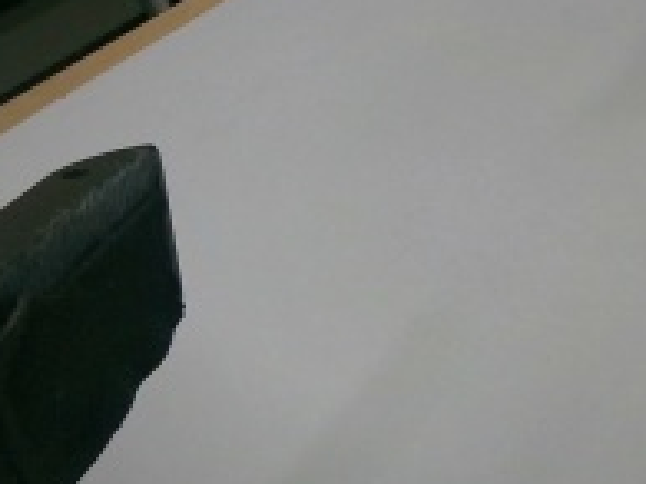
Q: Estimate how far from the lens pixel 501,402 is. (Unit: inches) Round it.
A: ~7in
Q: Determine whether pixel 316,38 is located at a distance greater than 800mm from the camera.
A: No
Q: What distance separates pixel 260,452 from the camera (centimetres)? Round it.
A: ~21cm
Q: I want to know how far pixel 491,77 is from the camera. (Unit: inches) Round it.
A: ~13in
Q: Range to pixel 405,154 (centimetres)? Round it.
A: ~29cm
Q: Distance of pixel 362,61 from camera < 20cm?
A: No
